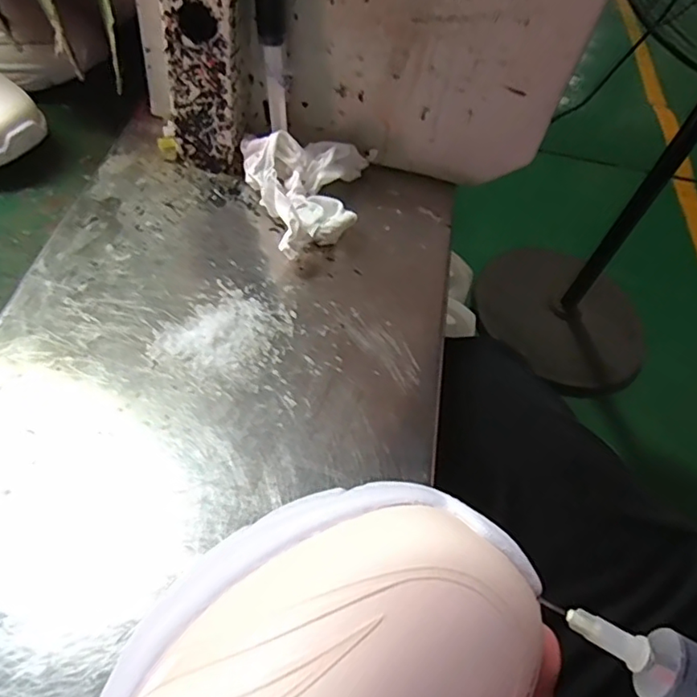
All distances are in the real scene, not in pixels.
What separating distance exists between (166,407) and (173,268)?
0.093 m

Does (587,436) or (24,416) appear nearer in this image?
(24,416)

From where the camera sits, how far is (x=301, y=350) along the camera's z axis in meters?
0.314

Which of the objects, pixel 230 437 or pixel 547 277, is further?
pixel 547 277

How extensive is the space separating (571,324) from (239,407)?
1162 millimetres

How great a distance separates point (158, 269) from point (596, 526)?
301 mm

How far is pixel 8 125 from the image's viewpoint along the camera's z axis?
373 millimetres

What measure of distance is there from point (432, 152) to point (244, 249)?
15.2 cm

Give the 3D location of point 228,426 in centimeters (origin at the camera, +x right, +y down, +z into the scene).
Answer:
(-5.8, 3.8, 28.1)

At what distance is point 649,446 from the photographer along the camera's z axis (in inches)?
47.55

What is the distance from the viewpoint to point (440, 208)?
0.401 meters

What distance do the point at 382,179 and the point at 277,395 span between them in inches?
7.74

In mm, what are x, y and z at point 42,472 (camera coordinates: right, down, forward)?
(-135, 55, 254)

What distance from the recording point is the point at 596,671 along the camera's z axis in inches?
12.93

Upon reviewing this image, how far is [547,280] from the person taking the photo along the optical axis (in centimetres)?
134.1

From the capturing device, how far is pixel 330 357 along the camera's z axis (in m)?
0.315

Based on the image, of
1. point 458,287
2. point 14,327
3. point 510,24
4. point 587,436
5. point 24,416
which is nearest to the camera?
point 24,416

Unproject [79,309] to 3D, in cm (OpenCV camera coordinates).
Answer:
(-14.5, -2.1, 30.9)

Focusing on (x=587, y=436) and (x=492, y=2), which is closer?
(x=492, y=2)

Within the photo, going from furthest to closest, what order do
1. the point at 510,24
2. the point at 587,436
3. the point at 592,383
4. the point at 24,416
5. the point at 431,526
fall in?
the point at 592,383
the point at 587,436
the point at 510,24
the point at 24,416
the point at 431,526

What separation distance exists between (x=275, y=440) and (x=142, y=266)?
0.134 m

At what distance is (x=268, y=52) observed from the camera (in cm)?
33.9

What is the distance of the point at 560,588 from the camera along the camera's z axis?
1.098ft
